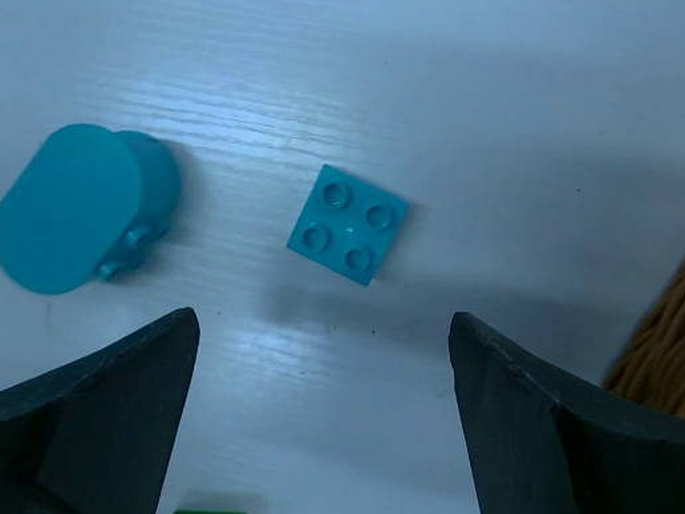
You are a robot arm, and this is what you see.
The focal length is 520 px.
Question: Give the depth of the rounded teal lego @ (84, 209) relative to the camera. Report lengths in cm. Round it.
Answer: Around 17 centimeters.

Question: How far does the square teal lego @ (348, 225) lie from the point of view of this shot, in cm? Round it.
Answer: Around 17 centimeters.

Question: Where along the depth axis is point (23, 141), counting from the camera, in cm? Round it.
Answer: Around 20 centimeters.

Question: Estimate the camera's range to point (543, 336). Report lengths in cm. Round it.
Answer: Around 19 centimeters.

